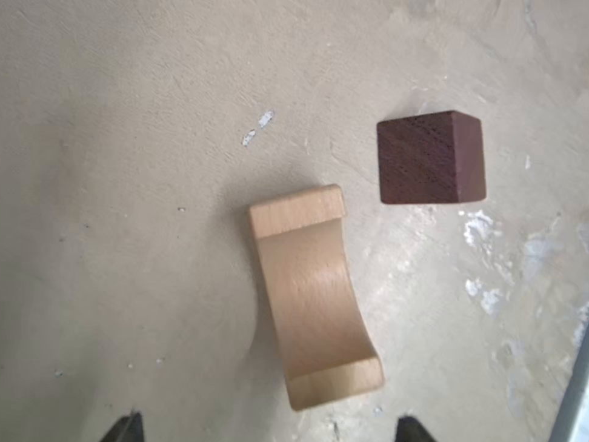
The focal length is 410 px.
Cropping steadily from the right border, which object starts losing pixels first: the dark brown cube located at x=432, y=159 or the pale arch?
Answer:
the dark brown cube
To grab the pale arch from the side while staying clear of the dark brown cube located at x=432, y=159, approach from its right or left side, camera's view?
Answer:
left
